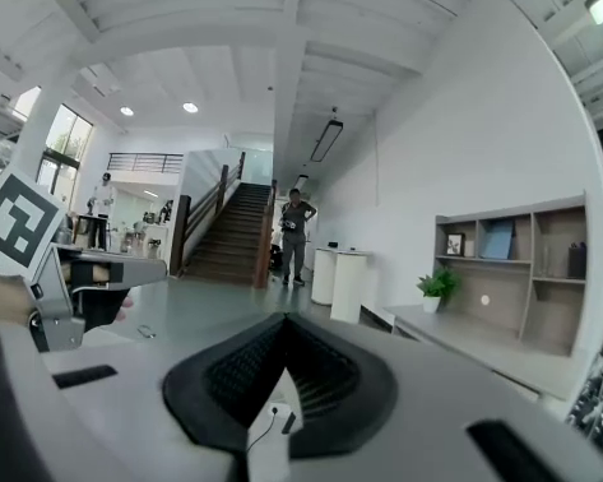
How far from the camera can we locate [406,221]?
163.9 centimetres

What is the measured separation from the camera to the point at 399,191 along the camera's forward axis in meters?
1.74

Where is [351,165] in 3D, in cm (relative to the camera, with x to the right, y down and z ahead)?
(85.0, -125.9, 302.1)

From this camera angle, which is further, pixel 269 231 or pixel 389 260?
pixel 269 231

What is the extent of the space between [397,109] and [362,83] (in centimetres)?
48.6

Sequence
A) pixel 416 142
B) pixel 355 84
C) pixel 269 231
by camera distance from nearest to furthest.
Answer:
pixel 416 142 < pixel 355 84 < pixel 269 231

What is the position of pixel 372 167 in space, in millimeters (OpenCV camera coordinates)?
(932, -926, 2290)

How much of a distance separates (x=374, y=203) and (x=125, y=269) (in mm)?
2406

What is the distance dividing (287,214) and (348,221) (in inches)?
43.69

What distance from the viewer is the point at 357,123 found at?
246.0cm

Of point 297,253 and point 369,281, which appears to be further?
point 297,253

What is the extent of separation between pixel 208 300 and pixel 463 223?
244.0 centimetres

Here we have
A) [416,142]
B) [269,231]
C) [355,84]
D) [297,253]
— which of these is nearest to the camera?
[416,142]

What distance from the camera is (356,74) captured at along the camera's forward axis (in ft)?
5.19

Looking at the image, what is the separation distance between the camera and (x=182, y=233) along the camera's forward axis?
2.70 m

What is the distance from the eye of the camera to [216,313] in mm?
1739

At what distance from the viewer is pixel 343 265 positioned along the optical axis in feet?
6.00

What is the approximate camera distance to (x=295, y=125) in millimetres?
2684

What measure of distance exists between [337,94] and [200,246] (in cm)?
343.6

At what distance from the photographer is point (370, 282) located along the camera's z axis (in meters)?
2.19

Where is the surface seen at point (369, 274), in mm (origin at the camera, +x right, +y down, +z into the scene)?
(805, 410, 2244)

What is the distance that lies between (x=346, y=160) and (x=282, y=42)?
237.1 cm

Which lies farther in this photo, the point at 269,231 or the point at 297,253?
the point at 297,253
